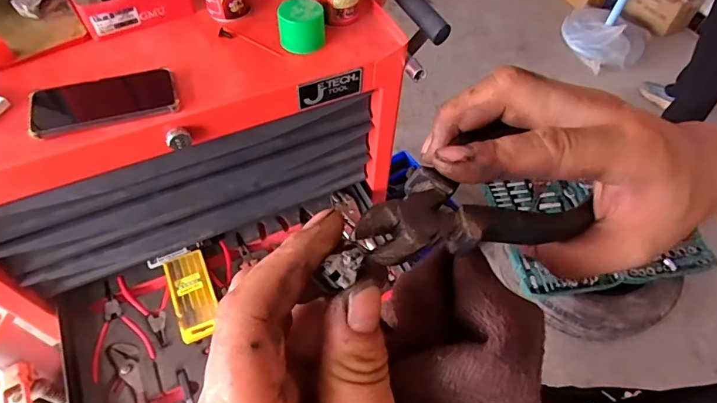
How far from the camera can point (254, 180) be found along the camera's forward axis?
2.423 feet

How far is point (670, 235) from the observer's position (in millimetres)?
208

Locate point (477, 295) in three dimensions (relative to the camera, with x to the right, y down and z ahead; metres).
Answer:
(0.047, 0.037, 0.176)

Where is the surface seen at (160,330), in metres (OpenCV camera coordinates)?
(-0.332, 0.216, 0.747)

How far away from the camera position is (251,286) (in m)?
0.14

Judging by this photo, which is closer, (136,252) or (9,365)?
(136,252)

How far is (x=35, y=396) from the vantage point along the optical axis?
42.65 inches

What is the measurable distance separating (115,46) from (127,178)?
192 millimetres

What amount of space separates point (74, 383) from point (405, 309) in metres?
0.73

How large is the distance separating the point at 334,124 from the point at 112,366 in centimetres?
52.5

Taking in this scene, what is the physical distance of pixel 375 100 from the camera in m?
0.72

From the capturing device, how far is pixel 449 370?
157 millimetres

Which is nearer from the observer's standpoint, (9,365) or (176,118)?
(176,118)

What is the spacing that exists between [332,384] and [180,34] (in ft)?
2.08

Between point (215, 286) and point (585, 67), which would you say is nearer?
point (215, 286)

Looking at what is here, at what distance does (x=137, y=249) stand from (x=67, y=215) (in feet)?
0.41

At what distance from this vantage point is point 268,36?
65.1 centimetres

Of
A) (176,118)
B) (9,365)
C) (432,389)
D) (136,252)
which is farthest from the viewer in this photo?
(9,365)

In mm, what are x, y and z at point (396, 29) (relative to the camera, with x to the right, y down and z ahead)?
(56, -252, 663)

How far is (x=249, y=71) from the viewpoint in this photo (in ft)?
2.00

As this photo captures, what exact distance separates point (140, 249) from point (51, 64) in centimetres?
29.3

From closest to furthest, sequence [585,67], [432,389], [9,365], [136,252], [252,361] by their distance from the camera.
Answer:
1. [252,361]
2. [432,389]
3. [136,252]
4. [9,365]
5. [585,67]

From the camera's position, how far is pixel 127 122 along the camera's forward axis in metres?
0.55
